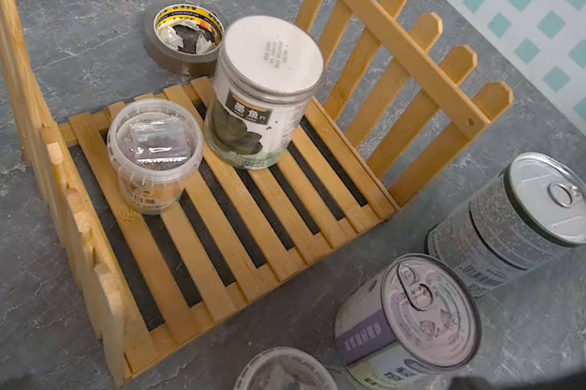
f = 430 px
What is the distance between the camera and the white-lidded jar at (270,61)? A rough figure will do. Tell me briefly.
From where the picture was taken, the white-lidded jar at (270,61) is about 33 cm away.
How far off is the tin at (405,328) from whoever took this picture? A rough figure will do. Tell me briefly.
The camera sees the tin at (405,328) at a depth of 28 cm.
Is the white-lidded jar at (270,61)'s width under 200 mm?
yes
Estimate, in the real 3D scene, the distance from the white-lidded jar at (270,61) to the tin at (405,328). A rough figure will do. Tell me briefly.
Going straight from the white-lidded jar at (270,61) to the tin at (405,328) covers 20 cm.
